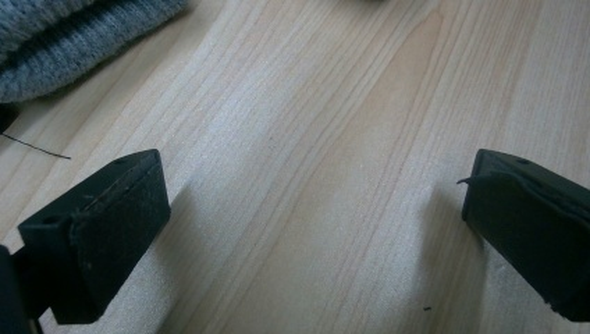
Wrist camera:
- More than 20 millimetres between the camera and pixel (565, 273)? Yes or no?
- Yes
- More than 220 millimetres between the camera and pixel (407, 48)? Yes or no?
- No
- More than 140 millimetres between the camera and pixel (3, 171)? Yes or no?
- No
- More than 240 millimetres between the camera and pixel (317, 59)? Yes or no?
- No
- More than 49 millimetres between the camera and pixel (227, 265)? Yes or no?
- Yes
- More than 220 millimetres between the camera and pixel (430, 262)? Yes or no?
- No
